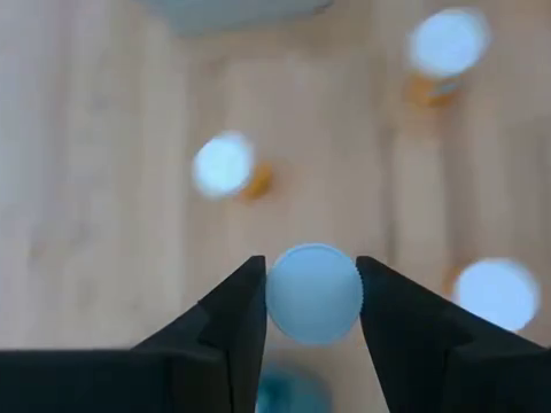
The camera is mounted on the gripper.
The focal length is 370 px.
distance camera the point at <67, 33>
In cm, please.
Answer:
Roughly 42.9 centimeters from the viewpoint.
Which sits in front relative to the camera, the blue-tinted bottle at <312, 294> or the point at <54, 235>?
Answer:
The closer one is the blue-tinted bottle at <312, 294>.
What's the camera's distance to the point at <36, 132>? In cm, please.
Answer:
Maybe 42.3 centimeters.
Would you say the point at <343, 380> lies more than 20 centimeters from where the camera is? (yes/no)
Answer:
Yes.
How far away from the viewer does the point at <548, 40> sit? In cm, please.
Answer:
Approximately 29.3 centimeters.
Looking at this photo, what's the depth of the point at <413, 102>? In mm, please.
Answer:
316 millimeters, roughly.
